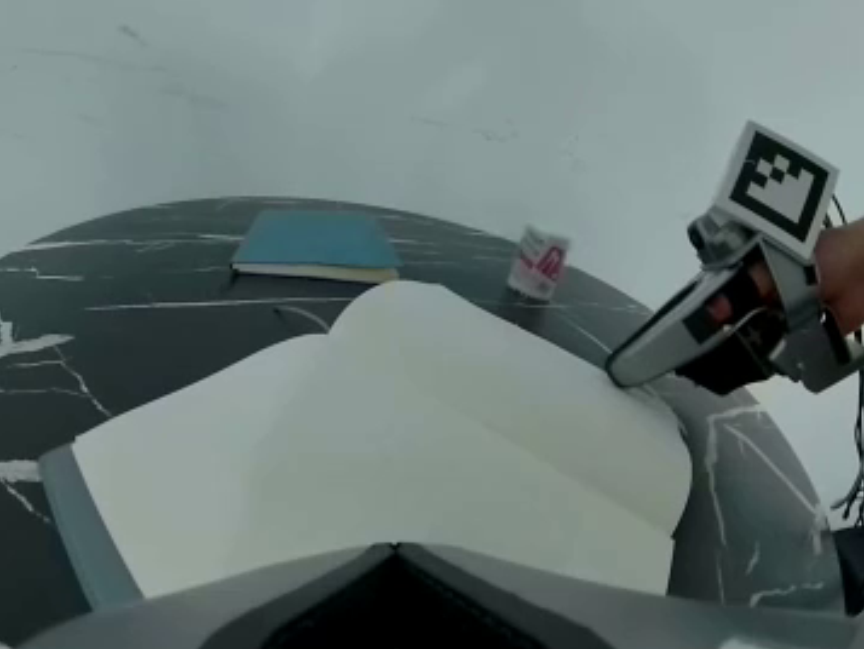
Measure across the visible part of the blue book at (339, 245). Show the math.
Real size ~ 15.7 cm
Edges: (244, 238), (394, 250)
Apparent size = sqrt((394 - 244)**2 + (250 - 238)**2) = 150 px
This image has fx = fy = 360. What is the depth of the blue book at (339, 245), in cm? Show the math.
Depth = focal length * real size / apparent size = 360 * 15.7 / 150 = 37.7 cm
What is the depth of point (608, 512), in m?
0.151
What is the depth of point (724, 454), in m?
0.210
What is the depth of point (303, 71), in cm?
59.4
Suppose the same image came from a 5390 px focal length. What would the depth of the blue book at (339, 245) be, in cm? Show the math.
Depth = focal length * real size / apparent size = 5390 * 15.7 / 150 = 564.2 cm
